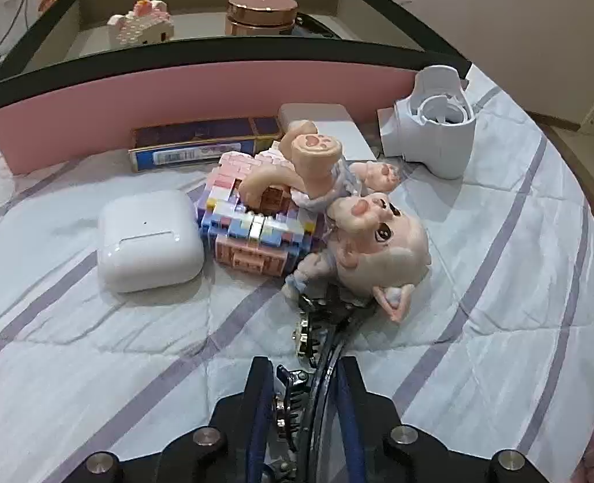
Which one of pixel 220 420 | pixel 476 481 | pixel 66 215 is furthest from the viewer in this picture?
pixel 66 215

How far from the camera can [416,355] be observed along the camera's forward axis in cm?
13.0

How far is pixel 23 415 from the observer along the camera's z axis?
89 millimetres

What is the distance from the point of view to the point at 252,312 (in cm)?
13.2

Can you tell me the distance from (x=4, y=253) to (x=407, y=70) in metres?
0.231

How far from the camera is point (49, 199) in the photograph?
14.6 cm

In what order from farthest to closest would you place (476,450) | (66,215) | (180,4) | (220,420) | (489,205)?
1. (180,4)
2. (489,205)
3. (66,215)
4. (476,450)
5. (220,420)

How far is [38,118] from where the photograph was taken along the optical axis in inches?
5.40

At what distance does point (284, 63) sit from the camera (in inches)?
6.46

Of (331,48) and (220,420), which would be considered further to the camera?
(331,48)

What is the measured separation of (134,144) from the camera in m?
0.160

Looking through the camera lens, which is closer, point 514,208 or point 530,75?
point 514,208

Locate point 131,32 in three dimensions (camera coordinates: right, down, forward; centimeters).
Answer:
(-9.7, -12.8, 17.0)

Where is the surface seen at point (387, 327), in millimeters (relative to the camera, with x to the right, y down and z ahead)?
(36, 34, 136)

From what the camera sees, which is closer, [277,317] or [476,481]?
[476,481]

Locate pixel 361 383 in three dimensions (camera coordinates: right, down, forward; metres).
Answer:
(0.019, 0.042, 0.098)

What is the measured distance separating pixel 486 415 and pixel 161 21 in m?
0.271

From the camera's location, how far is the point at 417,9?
1.179 meters

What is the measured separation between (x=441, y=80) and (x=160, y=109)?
0.158 meters

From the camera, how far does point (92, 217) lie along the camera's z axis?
0.472 ft

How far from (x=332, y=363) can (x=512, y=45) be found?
2.027 metres

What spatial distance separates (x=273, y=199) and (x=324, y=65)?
3.47 inches
